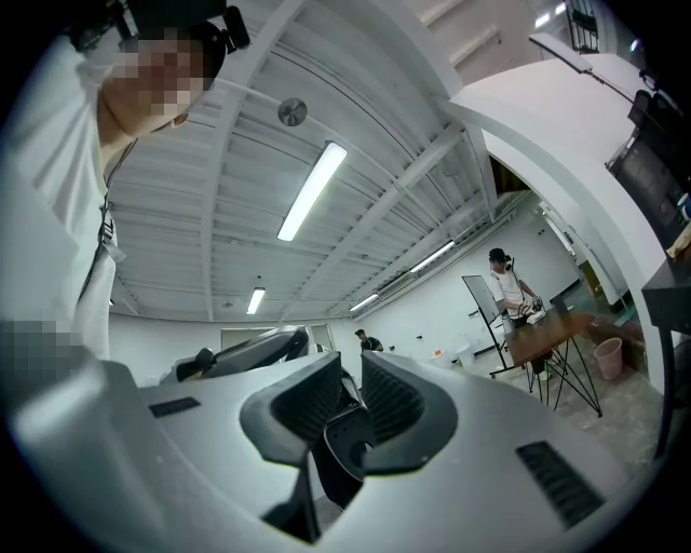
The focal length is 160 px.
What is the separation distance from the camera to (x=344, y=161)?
1618mm

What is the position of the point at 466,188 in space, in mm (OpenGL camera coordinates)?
(2210, 1518, -2371)

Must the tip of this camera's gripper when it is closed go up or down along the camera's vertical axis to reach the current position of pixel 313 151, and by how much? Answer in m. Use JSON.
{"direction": "up", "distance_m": 1.285}

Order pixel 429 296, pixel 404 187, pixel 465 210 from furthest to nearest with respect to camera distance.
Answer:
pixel 429 296, pixel 465 210, pixel 404 187

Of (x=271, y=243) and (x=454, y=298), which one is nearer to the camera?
(x=271, y=243)

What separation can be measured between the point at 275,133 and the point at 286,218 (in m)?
0.868

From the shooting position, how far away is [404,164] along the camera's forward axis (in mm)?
1815

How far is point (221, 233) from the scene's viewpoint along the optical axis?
1899 millimetres

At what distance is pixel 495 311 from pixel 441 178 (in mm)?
2529

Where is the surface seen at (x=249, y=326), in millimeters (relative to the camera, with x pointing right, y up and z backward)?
(-2856, -1644, -4330)

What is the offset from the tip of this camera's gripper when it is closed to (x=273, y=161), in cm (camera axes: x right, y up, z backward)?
(-72.1, 117.3, -128.3)

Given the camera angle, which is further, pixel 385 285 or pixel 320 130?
pixel 385 285

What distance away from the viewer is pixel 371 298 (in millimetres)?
4989

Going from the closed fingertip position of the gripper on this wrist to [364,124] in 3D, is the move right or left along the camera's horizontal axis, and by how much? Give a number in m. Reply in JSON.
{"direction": "right", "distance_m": 0.196}

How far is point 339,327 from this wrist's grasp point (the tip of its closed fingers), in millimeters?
5630

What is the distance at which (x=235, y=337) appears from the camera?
3.937 meters

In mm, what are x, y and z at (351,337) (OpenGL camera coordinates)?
(203, -2269, -5381)

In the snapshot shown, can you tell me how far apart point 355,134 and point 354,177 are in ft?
1.719

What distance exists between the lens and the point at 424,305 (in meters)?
4.855

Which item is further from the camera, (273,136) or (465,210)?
(465,210)

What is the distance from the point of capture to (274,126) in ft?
3.656

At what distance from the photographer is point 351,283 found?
4.448 m

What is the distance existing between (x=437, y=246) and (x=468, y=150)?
260.9 cm

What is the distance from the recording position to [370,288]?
15.495 feet

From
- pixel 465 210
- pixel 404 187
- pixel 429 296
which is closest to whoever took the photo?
pixel 404 187

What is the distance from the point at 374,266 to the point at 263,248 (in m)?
2.514

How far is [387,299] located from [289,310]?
118.92 inches
